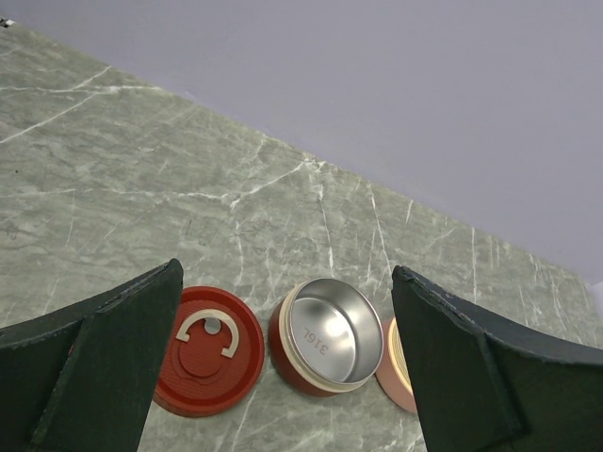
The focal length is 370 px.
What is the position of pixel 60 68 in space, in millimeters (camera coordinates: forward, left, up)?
(452, 297, 199)

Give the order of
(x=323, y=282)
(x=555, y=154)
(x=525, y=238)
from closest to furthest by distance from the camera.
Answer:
(x=323, y=282)
(x=555, y=154)
(x=525, y=238)

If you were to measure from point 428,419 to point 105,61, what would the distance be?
56.4 cm

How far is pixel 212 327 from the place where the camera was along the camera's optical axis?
13.63 inches

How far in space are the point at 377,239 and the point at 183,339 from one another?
32.5cm

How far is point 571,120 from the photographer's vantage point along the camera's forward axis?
1.729 ft

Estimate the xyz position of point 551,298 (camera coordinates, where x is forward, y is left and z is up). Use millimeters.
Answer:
(696, -480, -135)

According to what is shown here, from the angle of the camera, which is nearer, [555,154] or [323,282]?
[323,282]

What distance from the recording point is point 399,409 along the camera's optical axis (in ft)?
1.356

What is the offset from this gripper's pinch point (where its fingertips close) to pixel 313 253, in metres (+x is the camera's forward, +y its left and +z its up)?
(0.329, -0.023, -0.015)

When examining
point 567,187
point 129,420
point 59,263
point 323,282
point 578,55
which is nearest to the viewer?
point 129,420

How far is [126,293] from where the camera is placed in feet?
0.352

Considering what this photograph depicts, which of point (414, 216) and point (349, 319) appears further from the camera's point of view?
point (414, 216)

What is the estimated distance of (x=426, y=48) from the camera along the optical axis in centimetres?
46.6

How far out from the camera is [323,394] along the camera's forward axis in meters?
0.356

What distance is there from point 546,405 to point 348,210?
505 mm

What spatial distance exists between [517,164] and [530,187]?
2.62 inches

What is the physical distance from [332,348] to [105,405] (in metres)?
0.333

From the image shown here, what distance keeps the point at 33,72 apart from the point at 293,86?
0.317 m

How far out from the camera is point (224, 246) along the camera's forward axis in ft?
1.389

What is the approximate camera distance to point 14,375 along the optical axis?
0.064 m

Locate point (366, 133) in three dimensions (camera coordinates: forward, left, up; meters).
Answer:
(0.565, -0.102, 0.146)

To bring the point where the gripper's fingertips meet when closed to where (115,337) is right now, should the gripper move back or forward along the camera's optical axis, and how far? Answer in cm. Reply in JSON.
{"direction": "back", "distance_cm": 5.2}

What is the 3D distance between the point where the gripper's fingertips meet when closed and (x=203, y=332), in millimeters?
224

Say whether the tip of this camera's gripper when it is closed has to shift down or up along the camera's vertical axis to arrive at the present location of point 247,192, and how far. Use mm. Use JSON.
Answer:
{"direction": "up", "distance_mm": 65}

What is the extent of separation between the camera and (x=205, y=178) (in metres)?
0.464

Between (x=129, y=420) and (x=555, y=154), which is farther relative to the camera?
(x=555, y=154)
